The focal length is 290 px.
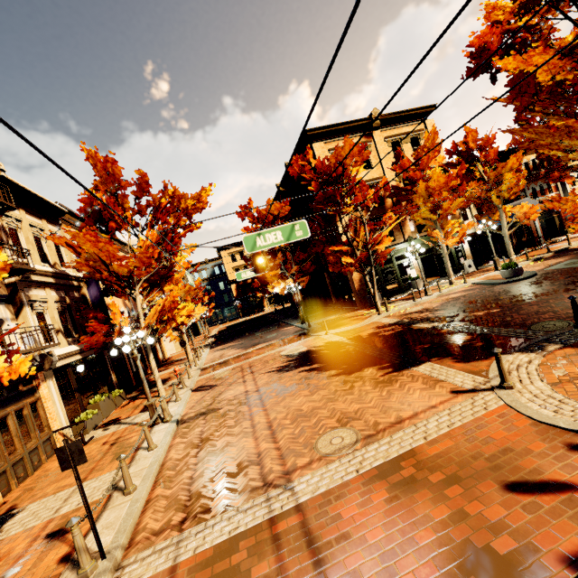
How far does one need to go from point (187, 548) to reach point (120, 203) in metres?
13.9

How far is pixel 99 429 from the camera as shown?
12.1 metres

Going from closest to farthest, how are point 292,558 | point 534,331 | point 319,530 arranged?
point 292,558 → point 319,530 → point 534,331

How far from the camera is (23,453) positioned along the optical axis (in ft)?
30.9

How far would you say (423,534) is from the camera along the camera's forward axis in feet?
12.0

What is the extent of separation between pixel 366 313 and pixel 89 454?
1578 centimetres

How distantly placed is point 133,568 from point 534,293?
51.8ft

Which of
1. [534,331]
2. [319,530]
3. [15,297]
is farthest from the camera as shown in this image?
[15,297]

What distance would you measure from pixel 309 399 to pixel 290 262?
742 inches

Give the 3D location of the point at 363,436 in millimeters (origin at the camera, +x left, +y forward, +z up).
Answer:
(-1572, 6098, -3116)

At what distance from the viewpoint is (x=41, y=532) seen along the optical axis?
6094 millimetres

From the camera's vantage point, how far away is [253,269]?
10.9m

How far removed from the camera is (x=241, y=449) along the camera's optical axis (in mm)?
7152

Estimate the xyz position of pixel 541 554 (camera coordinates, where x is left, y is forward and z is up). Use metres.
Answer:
(-2.65, 3.04, -2.80)

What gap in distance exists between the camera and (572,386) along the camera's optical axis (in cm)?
556

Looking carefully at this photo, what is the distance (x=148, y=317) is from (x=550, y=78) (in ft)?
49.4

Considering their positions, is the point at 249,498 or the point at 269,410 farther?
the point at 269,410

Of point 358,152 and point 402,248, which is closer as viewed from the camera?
point 358,152

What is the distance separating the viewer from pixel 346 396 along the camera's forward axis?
828cm

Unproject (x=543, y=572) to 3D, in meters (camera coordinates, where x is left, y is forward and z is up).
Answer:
(-2.54, 2.89, -2.83)

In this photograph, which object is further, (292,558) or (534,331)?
(534,331)

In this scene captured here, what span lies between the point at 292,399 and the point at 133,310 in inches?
788

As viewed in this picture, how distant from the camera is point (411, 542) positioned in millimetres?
3592
